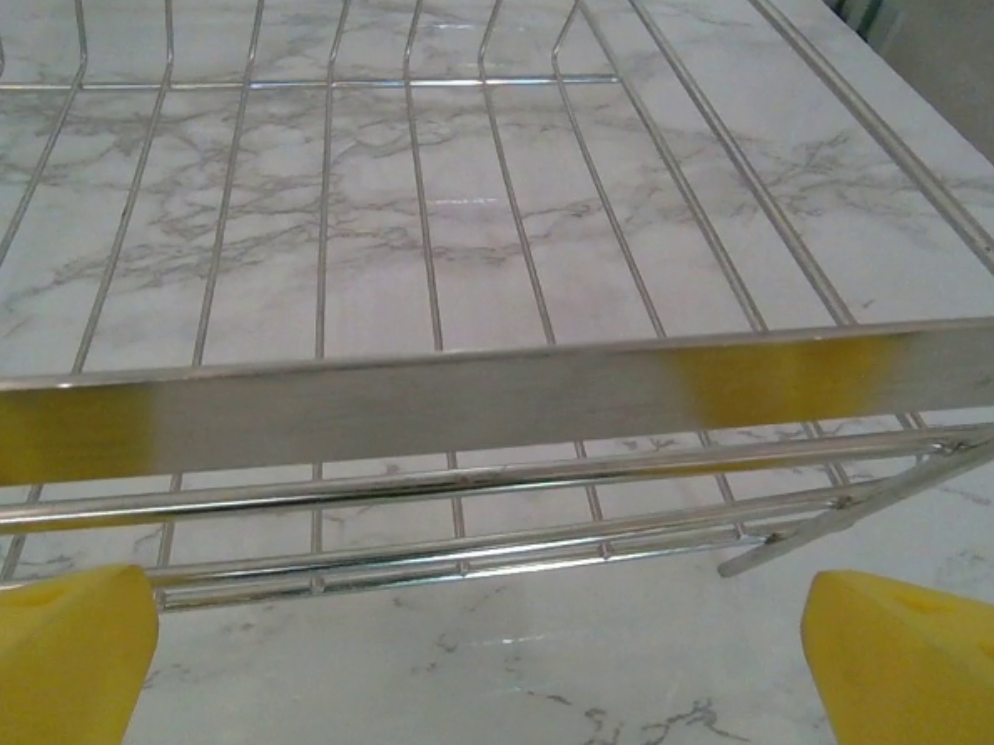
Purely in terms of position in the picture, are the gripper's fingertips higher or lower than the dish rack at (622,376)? lower
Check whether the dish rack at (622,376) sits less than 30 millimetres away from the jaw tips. no
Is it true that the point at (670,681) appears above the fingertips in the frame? no
